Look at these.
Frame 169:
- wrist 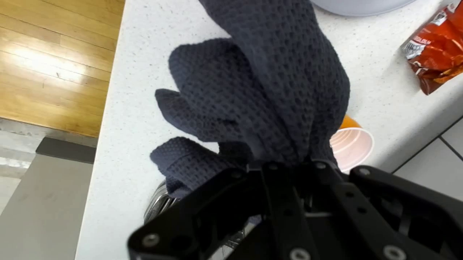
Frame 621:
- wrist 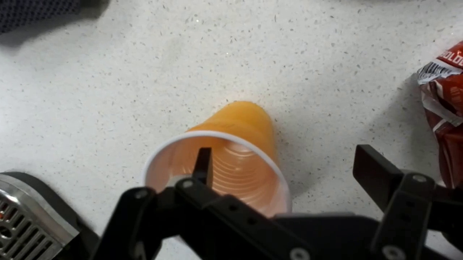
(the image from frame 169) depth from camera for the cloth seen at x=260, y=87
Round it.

5 inches

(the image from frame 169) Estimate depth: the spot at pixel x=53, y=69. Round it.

49 inches

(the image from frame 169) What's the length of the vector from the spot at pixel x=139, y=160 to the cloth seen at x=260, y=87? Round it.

17 inches

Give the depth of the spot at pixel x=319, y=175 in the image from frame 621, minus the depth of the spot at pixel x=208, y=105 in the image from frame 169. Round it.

5 inches

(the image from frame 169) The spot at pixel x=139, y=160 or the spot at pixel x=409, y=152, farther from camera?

The spot at pixel x=409, y=152

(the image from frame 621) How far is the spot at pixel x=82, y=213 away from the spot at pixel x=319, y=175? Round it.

12 inches

